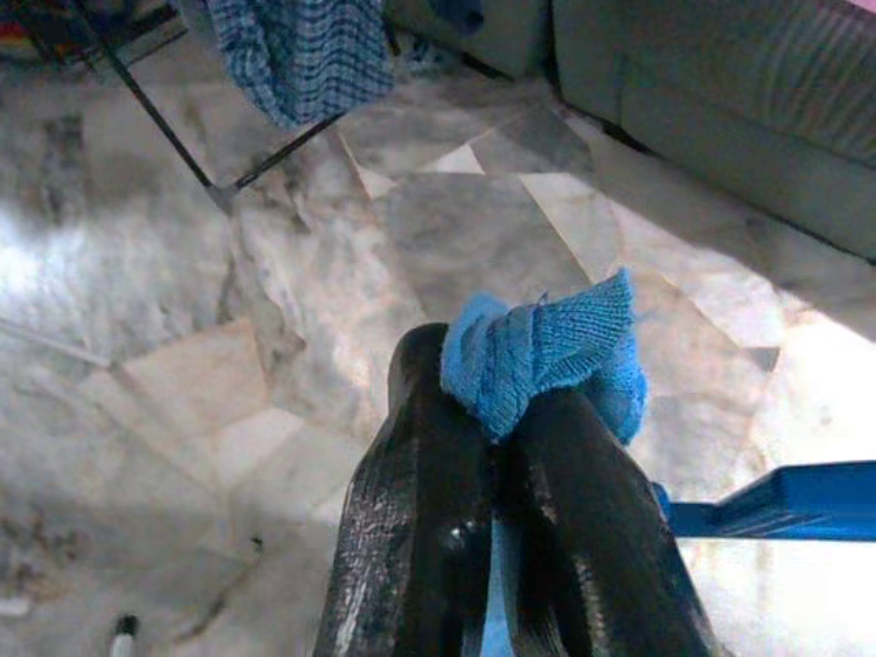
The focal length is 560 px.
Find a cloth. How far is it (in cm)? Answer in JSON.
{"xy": [308, 60], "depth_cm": 61.7}
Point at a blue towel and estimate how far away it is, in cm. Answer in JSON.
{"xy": [503, 356], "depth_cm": 7.0}
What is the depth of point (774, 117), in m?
0.79
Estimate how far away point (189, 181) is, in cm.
108.5
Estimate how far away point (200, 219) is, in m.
1.04
